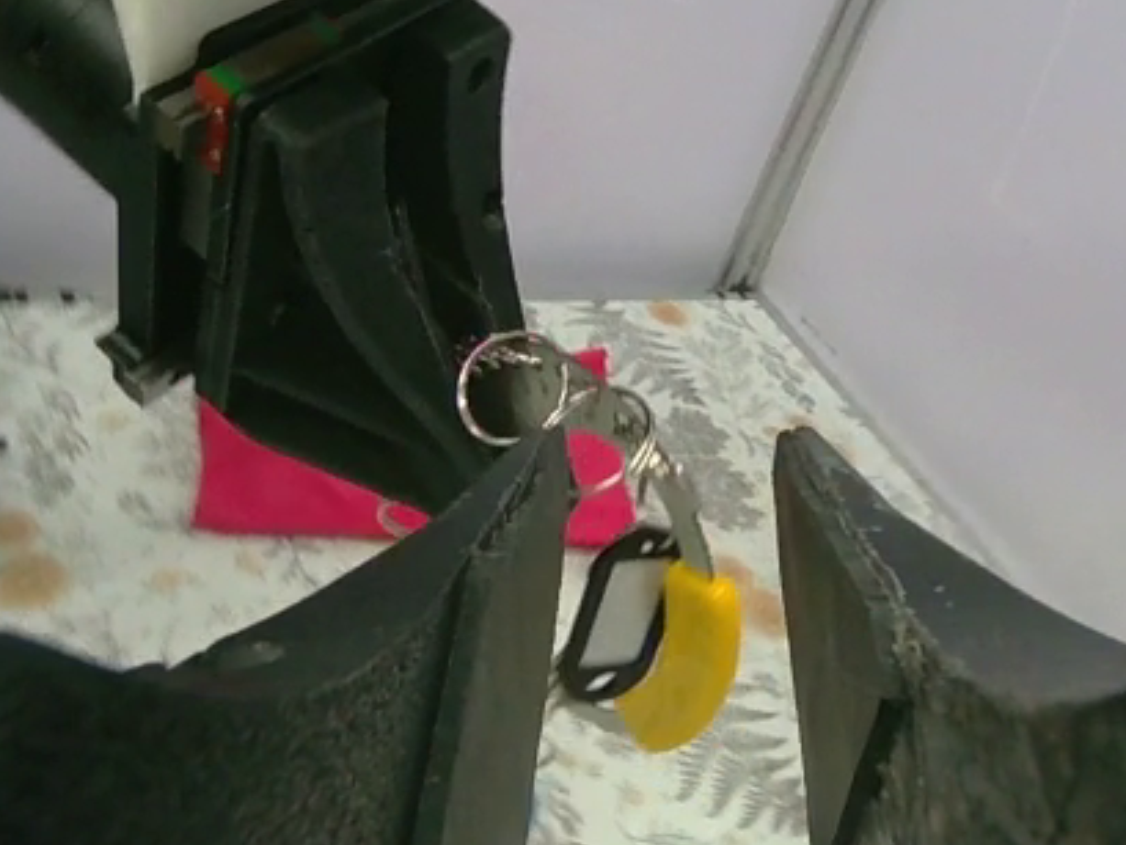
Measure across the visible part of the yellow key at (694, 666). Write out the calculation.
Real size ≈ 1.6 cm
Opposite edges: (658, 652), (732, 682)
Apparent size = √((732 - 658)² + (682 - 652)²) = 80 px
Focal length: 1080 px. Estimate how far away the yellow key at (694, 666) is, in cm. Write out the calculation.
Distance from the camera = focal length · real size / apparent size = 1080 · 1.6 / 80 = 21.6 cm
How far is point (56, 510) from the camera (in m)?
0.610
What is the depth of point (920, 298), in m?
0.981
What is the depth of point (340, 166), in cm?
19.0
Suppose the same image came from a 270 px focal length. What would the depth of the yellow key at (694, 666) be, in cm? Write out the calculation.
Distance from the camera = focal length · real size / apparent size = 270 · 1.6 / 80 = 5.4 cm
